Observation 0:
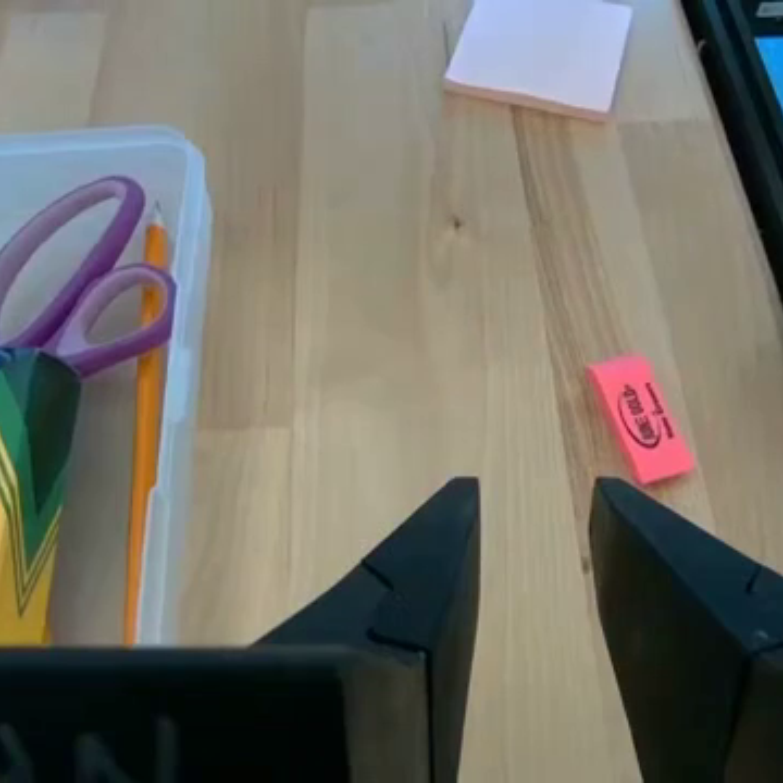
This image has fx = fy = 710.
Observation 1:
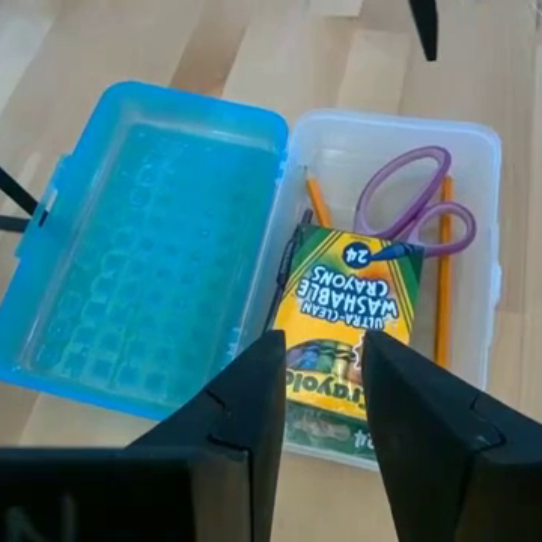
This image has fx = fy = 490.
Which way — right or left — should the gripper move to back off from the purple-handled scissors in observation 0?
right
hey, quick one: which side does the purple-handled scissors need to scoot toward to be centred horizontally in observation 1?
left
